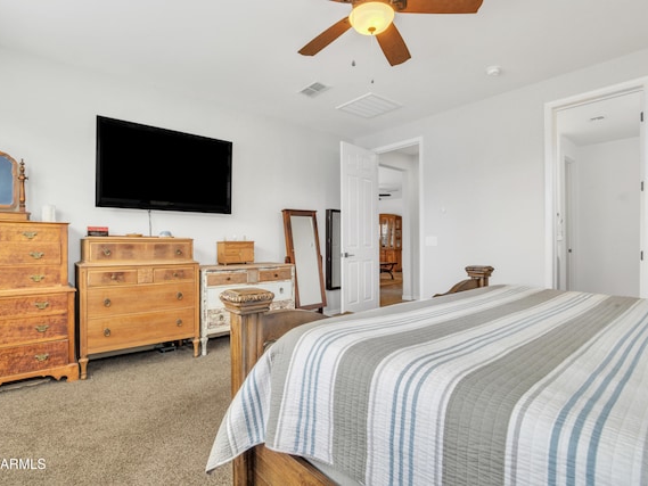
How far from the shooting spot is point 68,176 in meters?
3.03

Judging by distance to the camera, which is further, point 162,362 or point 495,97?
point 495,97

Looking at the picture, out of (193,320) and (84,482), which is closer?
(84,482)

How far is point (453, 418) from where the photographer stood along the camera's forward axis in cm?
67

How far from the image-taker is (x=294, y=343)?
1.01 metres

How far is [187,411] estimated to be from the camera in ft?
6.88

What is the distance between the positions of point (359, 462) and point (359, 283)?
3.72 metres

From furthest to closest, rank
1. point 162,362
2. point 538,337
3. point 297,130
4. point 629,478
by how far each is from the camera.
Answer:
point 297,130 → point 162,362 → point 538,337 → point 629,478

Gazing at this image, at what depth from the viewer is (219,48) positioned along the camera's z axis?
2735 mm

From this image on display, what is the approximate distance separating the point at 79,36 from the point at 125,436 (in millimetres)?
2775

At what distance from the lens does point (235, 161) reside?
4.00m

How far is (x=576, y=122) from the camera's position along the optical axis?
426 centimetres

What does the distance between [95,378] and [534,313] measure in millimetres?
2983

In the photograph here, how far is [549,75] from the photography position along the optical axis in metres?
3.15

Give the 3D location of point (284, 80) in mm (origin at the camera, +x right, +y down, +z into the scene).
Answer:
(-376, -1539, 3270)

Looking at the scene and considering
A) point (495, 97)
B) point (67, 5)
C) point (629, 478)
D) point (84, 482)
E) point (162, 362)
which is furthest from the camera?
point (495, 97)

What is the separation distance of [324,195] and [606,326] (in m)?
3.90

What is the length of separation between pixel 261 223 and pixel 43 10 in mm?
2547

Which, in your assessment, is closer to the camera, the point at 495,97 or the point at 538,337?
the point at 538,337

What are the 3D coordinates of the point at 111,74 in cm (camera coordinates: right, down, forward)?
(-195, -155, 320)

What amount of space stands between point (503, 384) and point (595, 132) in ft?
17.8

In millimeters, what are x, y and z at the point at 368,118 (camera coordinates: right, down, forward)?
(556, -1553, 4312)

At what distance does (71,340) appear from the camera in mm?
2593
